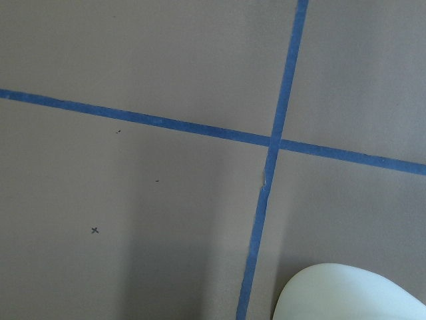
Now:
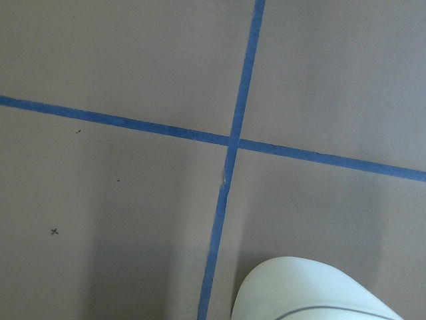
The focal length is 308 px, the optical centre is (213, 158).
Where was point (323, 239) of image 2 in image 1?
[370, 246]
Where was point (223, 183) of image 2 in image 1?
[263, 184]
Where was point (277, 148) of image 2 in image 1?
[321, 149]
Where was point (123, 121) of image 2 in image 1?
[162, 120]
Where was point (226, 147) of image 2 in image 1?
[267, 148]
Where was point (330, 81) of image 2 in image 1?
[380, 77]
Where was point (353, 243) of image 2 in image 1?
[403, 250]
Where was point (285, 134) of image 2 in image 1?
[329, 134]
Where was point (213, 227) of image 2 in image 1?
[252, 230]
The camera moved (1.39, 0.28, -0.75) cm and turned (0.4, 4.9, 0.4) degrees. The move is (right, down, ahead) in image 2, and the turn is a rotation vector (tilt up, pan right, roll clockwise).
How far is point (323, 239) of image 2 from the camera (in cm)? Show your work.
Same point in image 1: (370, 246)
Lens distortion: small
With the camera's turn undone = (370, 246) rotated by (-0.4, -4.9, -0.4) degrees = (339, 244)
Shift in x = 339 − 323 = 16 px
Pixels from centre = 339 − 213 = 126 px
Depth = (focal length × move right − pixels from centre × move ahead) / shift = (308 × 1.39 − 126 × (-0.75)) / 16 = (428.12 − (-94.5)) / 16 = 522.62 / 16 = 32.7 cm
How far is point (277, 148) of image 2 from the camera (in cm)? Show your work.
Same point in image 1: (321, 149)
Lens distortion: small
With the camera's turn undone = (321, 149) rotated by (-0.4, -4.9, -0.4) degrees = (292, 151)
Shift in x = 292 − 277 = 15 px
Pixels from centre = 292 − 213 = 79 px
Depth = (focal length × move right − pixels from centre × move ahead) / shift = (308 × 1.39 − 79 × (-0.75)) / 15 = (428.12 − (-59.25)) / 15 = 487.37 / 15 = 32.5 cm
